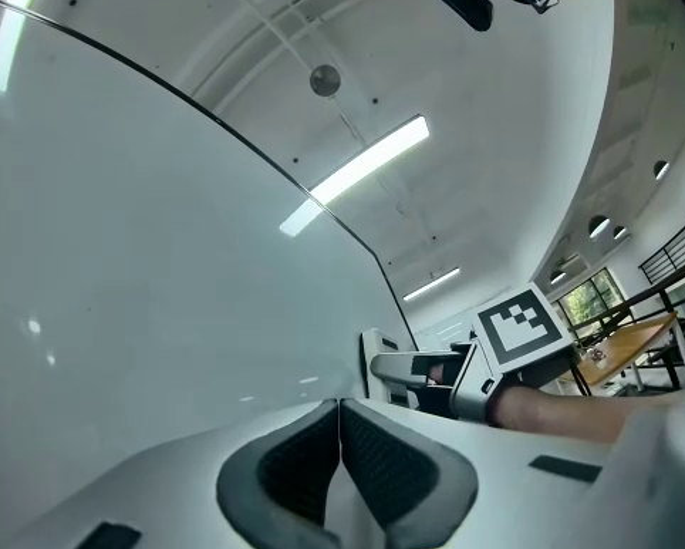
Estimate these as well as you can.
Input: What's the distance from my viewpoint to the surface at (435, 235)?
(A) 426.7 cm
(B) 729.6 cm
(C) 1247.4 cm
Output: (A) 426.7 cm
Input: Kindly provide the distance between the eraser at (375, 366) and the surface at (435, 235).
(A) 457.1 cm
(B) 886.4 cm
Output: (A) 457.1 cm
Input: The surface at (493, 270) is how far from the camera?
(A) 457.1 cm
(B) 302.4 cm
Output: (A) 457.1 cm
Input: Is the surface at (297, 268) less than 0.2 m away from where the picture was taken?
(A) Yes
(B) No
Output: (B) No
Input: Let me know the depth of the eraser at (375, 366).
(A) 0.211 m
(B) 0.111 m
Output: (A) 0.211 m
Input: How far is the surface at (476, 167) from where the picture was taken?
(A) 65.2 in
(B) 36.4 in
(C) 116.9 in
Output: (C) 116.9 in
